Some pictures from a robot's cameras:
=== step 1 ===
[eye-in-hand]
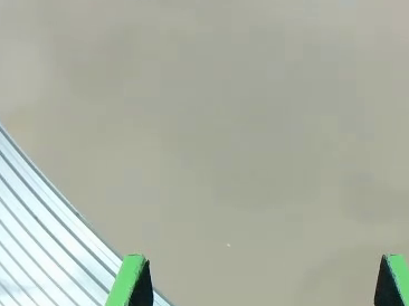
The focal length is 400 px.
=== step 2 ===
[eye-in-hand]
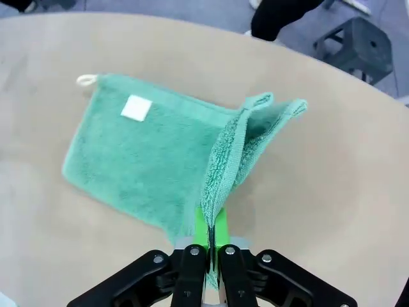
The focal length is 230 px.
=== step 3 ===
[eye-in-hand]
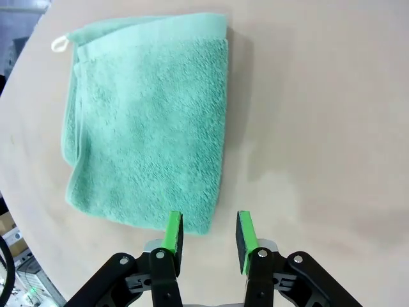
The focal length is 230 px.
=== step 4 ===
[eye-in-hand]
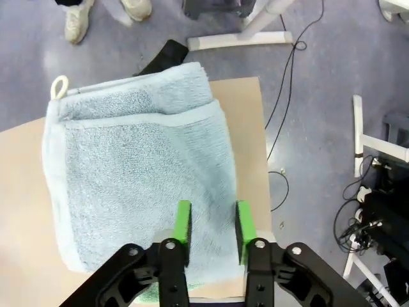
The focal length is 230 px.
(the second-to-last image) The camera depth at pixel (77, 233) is 34.9 cm.
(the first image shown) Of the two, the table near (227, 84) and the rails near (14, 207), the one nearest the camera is the table.
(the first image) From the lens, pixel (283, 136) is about 49.8 cm away.
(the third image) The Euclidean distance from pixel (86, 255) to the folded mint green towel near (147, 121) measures 32.2 cm.
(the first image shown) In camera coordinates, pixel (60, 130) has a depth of 52.6 cm.
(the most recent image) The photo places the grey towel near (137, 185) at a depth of 17.1 cm.
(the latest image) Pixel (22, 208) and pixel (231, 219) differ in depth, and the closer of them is pixel (231, 219).
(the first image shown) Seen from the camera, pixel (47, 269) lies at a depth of 65.2 cm.
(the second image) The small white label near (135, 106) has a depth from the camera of 29.8 cm.
